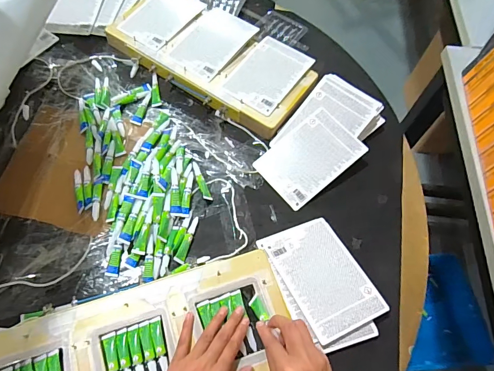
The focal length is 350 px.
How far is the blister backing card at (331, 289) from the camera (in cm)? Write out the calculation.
Opposite edges: (289, 228), (354, 330)
Real span ≈ 18.5 cm
Span in pixels = √((354 - 289)² + (330 - 228)²) = 121 px
Depth = focal length × real span / span in pixels = 350 × 18.5 / 121 = 53.5 cm
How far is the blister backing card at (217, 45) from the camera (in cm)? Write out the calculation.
Opposite edges: (237, 17), (186, 72)
Real span ≈ 15.2 cm
Span in pixels = √((237 - 186)² + (72 - 17)²) = 75 px
Depth = focal length × real span / span in pixels = 350 × 15.2 / 75 = 70.9 cm
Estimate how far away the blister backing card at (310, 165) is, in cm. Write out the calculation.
Opposite edges: (271, 187), (343, 126)
Real span ≈ 16.8 cm
Span in pixels = √((343 - 271)² + (187 - 126)²) = 94 px
Depth = focal length × real span / span in pixels = 350 × 16.8 / 94 = 62.6 cm
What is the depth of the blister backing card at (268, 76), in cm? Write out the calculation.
Opposite edges: (290, 46), (241, 103)
Real span ≈ 14.4 cm
Span in pixels = √((290 - 241)² + (103 - 46)²) = 75 px
Depth = focal length × real span / span in pixels = 350 × 14.4 / 75 = 67.2 cm
